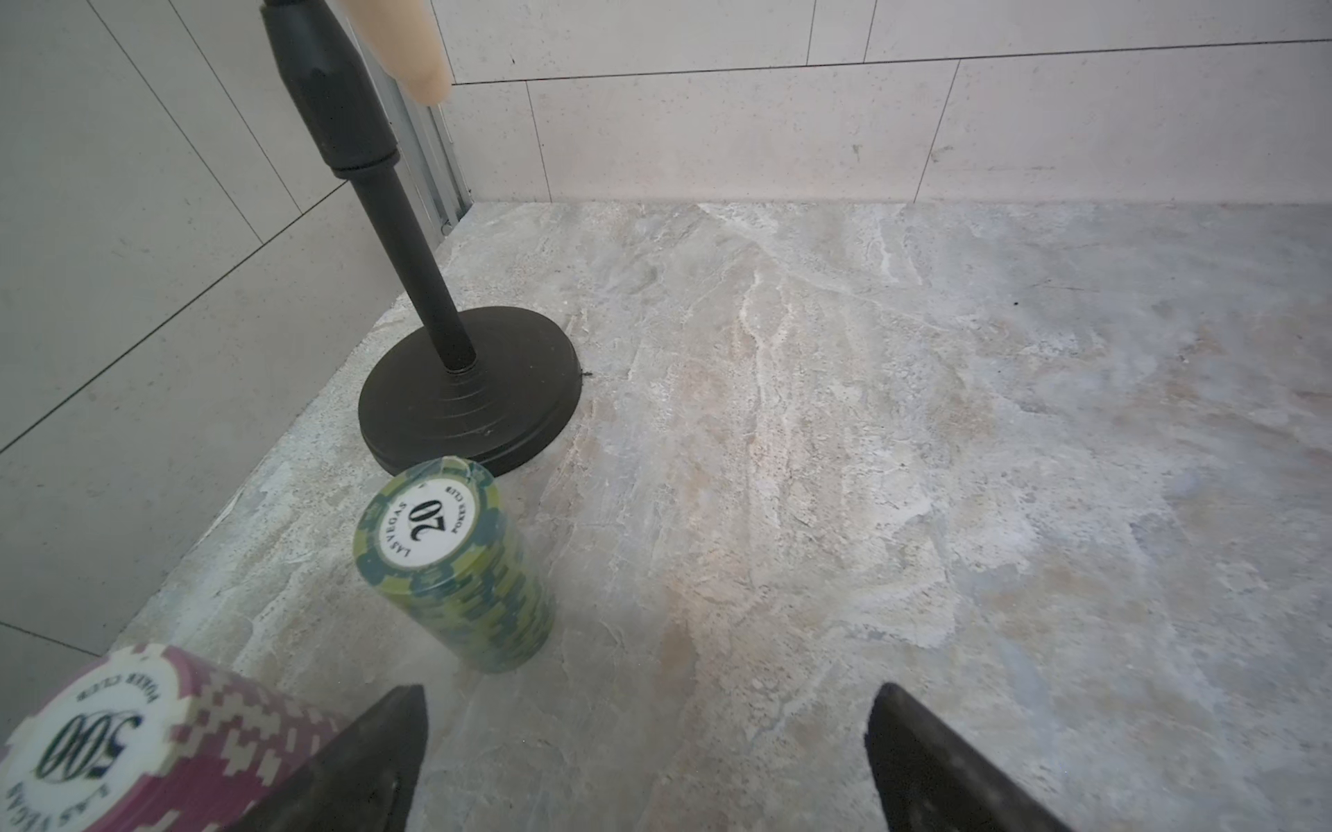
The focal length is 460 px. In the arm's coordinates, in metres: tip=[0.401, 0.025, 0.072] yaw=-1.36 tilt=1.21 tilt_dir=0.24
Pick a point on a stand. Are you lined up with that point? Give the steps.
Stand: pixel (468, 388)
Where the gripper would land, going straight down: (664, 760)
Error right in the picture ≈ -0.091 m
Error up in the picture ≈ 0.144 m
Picture right, in the arm's axes = (cos(yaw), sin(yaw)) = (cos(-1.36), sin(-1.36)) = (0.209, -0.978)
Picture up, in the arm's axes = (-sin(yaw), cos(yaw)) = (0.978, 0.209)
Move = error right × picture right + error up × picture up = -0.091 × (0.209, -0.978) + 0.144 × (0.978, 0.209) = (0.122, 0.119) m
Target = tip + move = (0.401, 0.025) + (0.122, 0.119) = (0.523, 0.144) m
Distance to move = √(0.122² + 0.119²) = 0.170 m
Lined up (within 0.02 m)? 0.170 ≥ 0.02, so no
